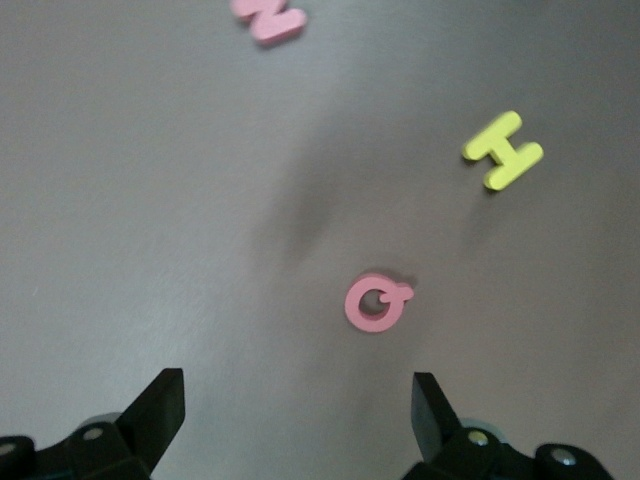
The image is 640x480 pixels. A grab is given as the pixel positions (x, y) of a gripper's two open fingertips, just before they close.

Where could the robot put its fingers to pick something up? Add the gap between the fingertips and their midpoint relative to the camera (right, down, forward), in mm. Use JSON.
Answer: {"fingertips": [[459, 184], [541, 118]], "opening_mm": 54, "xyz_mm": [94, -49, 205]}

